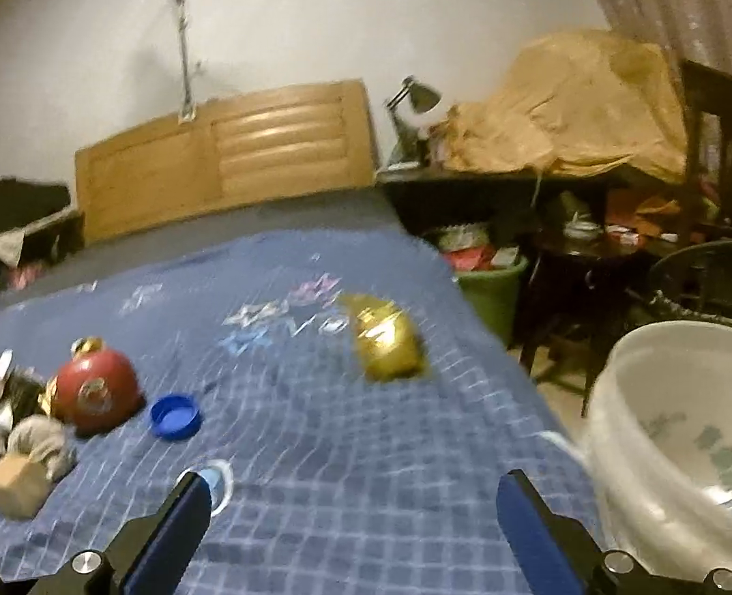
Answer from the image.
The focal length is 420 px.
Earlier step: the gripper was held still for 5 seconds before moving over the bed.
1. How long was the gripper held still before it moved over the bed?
5 seconds
2. Next, the distance between the blue cap near (175,416) and the gold wrapper near (389,341). Use cm. No need to be exact.
17 cm.
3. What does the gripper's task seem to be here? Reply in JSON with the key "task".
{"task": "probably picking up the small items and putting them in the white container"}
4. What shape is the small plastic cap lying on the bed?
It is round, like a shallow disc with a raised rim.
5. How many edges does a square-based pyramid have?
A square-based pyramid has eight edges.
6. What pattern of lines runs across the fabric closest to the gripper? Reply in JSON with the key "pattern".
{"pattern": "grid of pale lines"}
